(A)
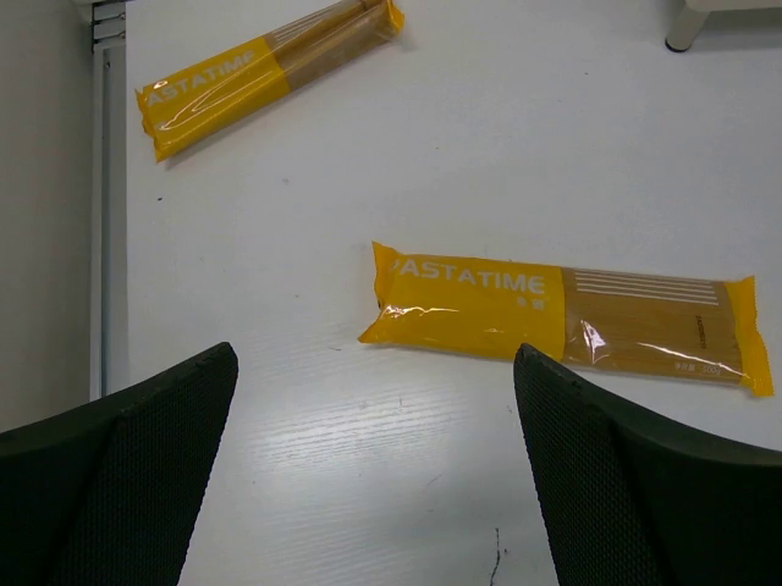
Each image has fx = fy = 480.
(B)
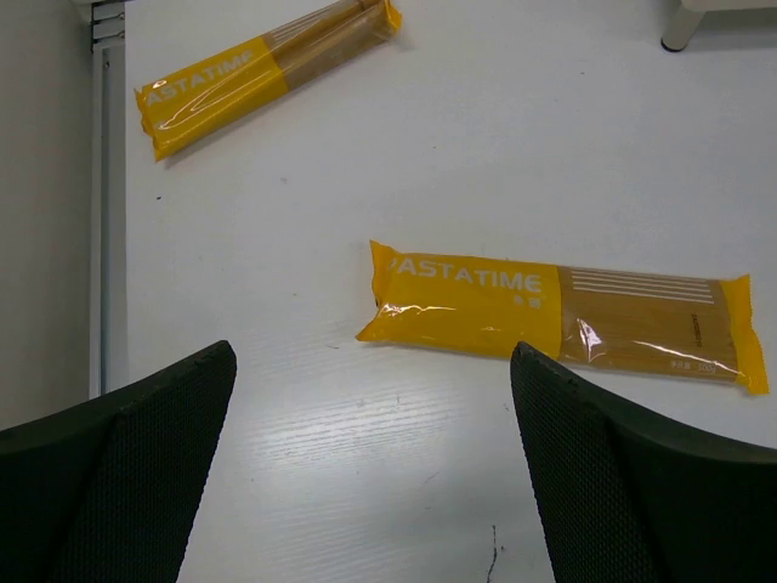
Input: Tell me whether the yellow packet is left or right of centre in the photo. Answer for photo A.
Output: Right.
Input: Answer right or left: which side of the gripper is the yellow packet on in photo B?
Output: Right.
